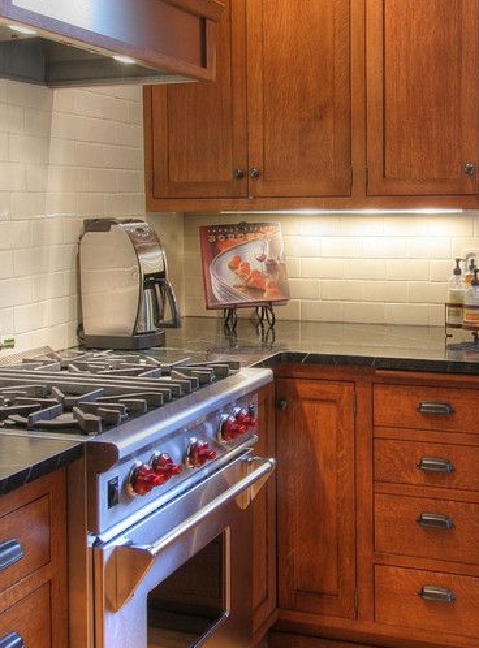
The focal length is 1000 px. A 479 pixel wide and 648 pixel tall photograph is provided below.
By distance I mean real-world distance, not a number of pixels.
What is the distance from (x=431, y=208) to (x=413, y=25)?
21.9 inches

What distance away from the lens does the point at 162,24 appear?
2.53 metres

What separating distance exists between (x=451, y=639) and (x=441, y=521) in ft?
1.16

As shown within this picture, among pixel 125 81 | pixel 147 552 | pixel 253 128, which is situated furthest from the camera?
pixel 253 128

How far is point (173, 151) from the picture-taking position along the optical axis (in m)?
3.48

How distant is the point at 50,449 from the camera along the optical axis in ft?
5.93

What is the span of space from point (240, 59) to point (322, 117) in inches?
13.8

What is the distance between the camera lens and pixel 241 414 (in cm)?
249

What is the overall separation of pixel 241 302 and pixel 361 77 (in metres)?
0.80

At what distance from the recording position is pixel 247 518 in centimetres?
264

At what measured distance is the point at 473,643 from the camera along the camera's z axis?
110 inches

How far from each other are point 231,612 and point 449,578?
2.27ft

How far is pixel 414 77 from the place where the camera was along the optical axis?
3.08m

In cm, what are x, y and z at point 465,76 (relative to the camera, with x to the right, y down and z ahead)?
(68, -75, 301)

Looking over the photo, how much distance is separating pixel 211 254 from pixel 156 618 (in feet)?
4.50

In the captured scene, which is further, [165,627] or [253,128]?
[253,128]

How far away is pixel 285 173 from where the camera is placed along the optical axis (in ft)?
10.8

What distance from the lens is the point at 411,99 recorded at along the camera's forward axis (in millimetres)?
3089

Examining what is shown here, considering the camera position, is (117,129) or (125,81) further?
(117,129)

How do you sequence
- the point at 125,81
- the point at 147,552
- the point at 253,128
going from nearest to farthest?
the point at 147,552 < the point at 125,81 < the point at 253,128

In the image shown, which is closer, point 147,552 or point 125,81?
point 147,552

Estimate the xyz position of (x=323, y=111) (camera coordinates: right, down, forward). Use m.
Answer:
(0.27, -0.68, 3.22)

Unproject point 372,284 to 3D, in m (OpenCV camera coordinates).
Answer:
(0.47, -0.14, 3.53)
